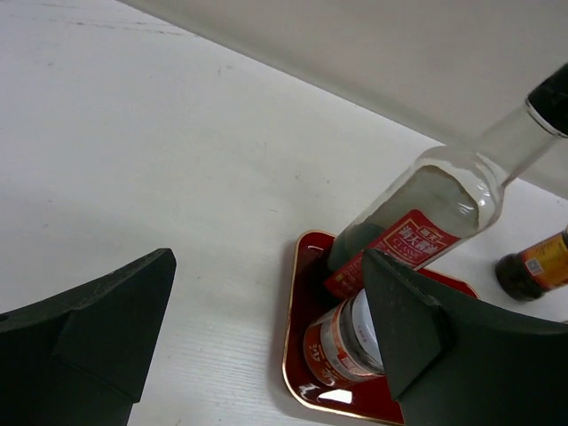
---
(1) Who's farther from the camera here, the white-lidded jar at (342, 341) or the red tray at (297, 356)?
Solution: The red tray
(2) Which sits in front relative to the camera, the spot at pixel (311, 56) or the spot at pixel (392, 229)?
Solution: The spot at pixel (392, 229)
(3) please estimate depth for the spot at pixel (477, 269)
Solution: Around 0.461m
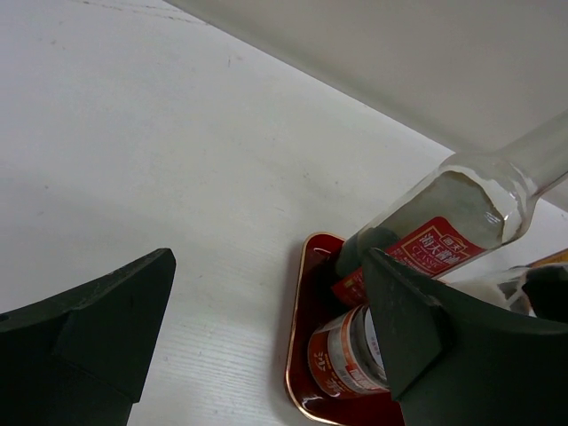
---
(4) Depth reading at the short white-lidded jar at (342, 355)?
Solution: Around 0.240m
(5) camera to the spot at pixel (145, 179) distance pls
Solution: Around 0.314m
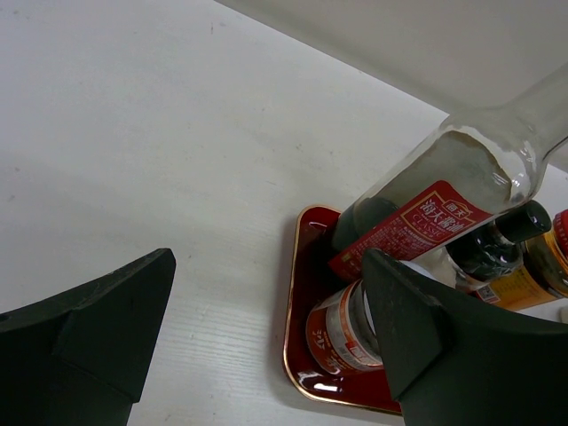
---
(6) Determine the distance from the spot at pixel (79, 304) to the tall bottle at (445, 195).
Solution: Around 0.182m
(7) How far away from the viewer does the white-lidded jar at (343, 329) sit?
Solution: Around 0.227m
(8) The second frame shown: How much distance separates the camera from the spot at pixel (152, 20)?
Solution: Around 0.437m
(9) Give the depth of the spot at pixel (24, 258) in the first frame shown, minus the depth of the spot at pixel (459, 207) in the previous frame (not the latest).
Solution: 0.056m
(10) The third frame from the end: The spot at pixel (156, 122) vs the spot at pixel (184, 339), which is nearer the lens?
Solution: The spot at pixel (184, 339)
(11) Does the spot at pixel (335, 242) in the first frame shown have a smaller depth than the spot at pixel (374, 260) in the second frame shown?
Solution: No
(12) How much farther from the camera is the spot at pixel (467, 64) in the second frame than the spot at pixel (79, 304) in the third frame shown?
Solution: 0.428m
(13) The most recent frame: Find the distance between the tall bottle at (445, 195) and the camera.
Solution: Around 0.192m
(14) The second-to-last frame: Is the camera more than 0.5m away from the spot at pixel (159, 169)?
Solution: No
